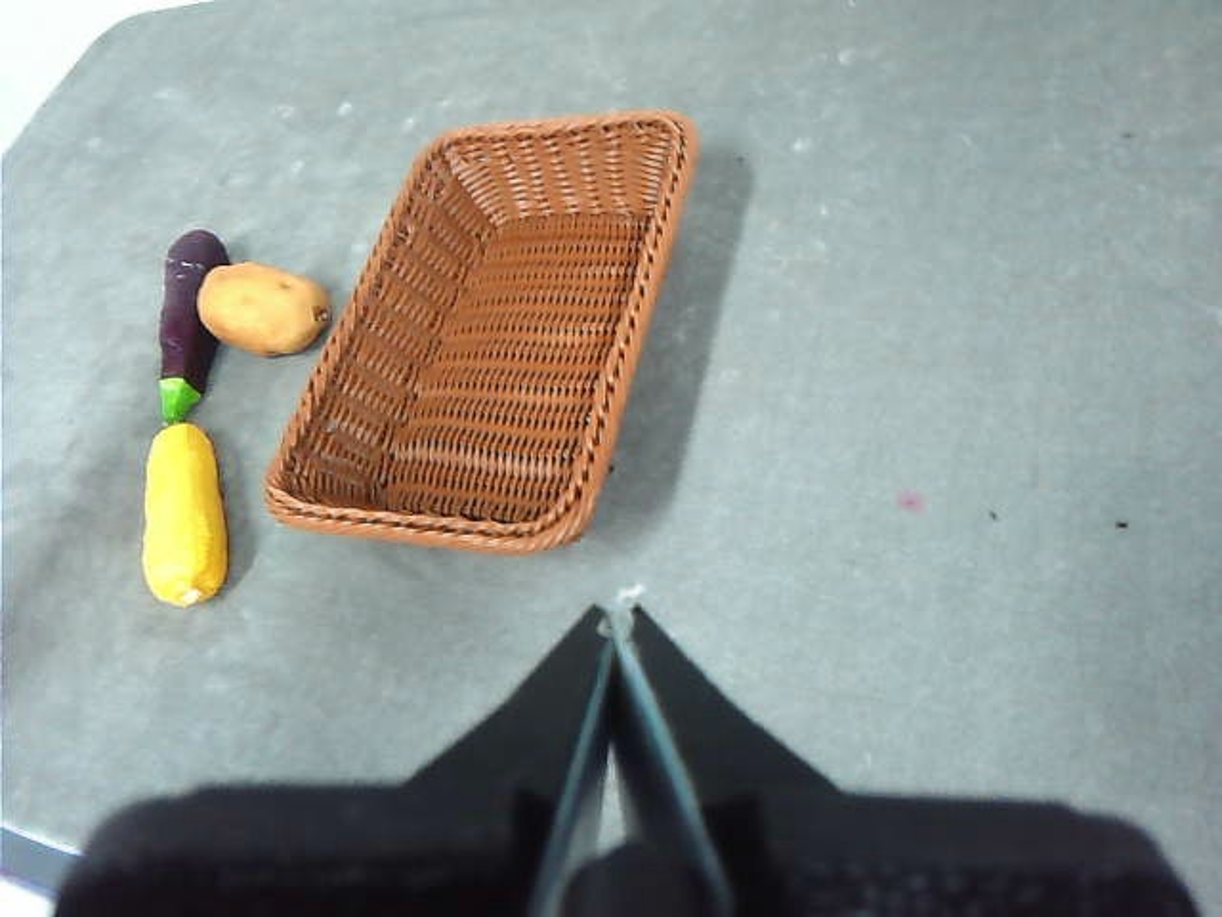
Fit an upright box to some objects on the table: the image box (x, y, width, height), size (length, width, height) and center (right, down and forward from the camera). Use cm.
brown wicker basket: [265, 111, 432, 441], [27.5, 18.5, 6.4], [-5.7, -7.0, 49.7] cm

